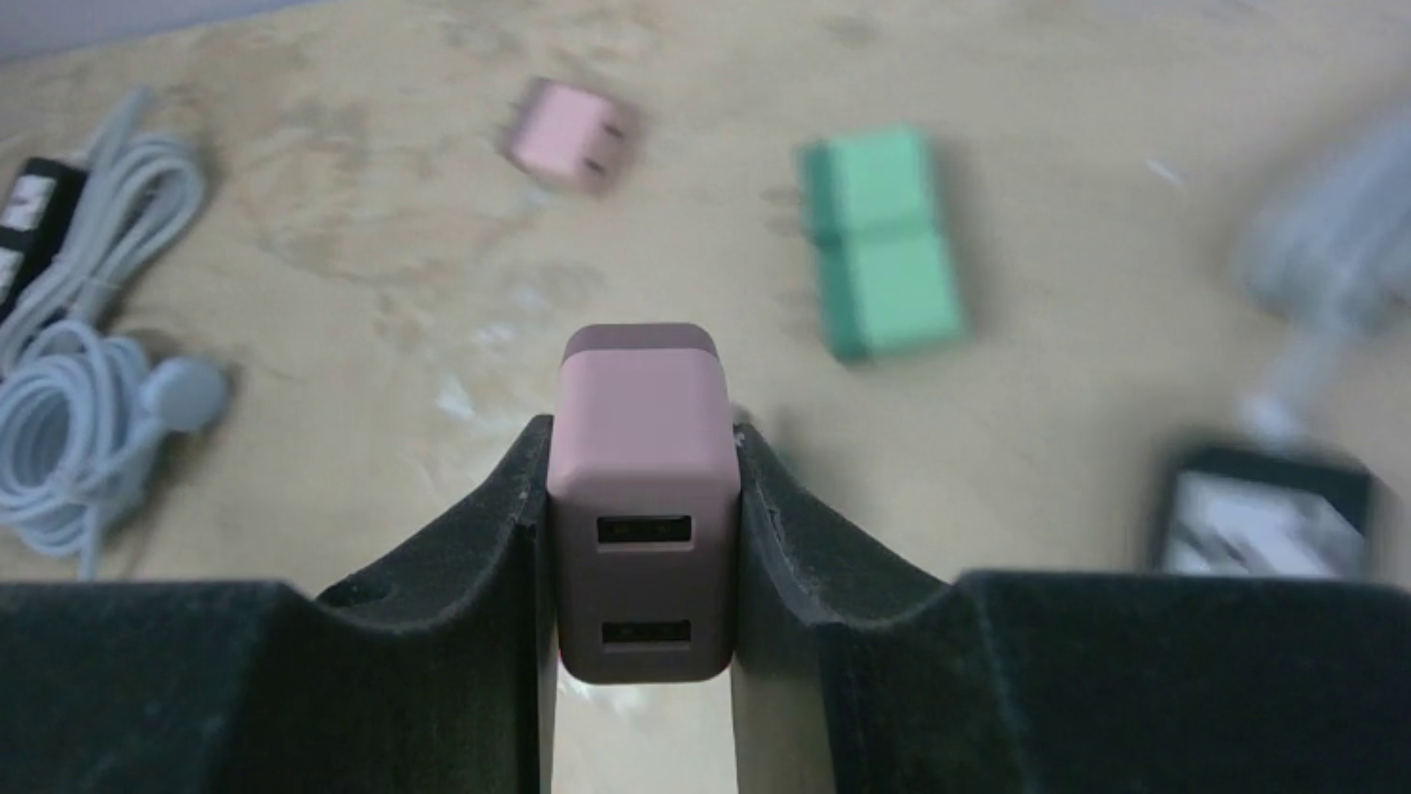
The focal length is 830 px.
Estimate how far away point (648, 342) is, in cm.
13.3
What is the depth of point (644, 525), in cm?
10.7
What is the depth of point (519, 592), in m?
0.080
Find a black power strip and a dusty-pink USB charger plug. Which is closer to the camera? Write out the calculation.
Black power strip: pixel (48, 188), depth: about 50.3 cm
Dusty-pink USB charger plug: pixel (644, 480), depth: about 10.4 cm
Compare the depths: 10.4 < 50.3
Closer: dusty-pink USB charger plug
